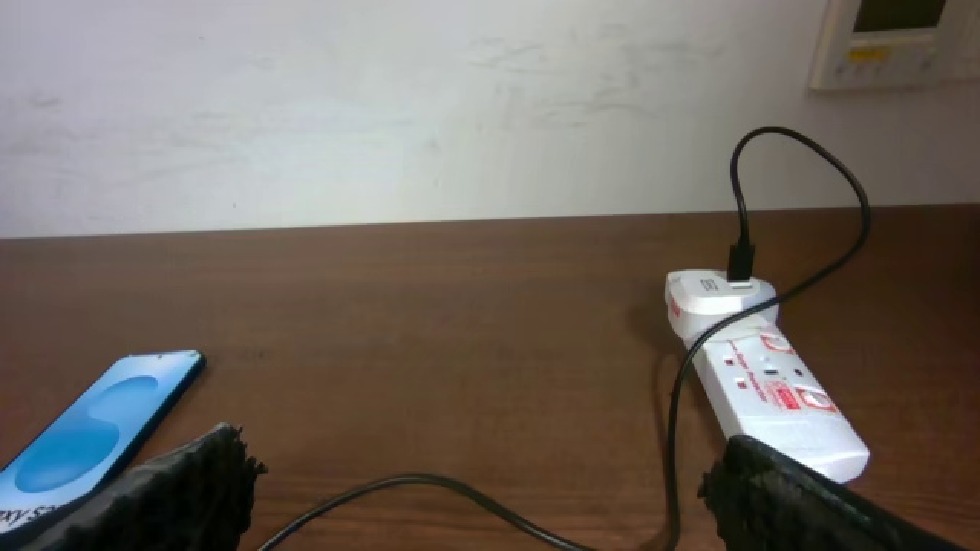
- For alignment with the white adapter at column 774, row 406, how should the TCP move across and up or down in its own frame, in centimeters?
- 16.9 centimeters to the right, then 12.1 centimeters down.
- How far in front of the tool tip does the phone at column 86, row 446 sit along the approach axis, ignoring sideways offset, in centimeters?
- Approx. 17.2 centimeters.
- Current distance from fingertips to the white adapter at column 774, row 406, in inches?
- Approx. 10.4 inches.
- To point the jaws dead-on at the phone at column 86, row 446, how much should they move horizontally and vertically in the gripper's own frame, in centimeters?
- 26.2 centimeters to the left, then 16.4 centimeters down.
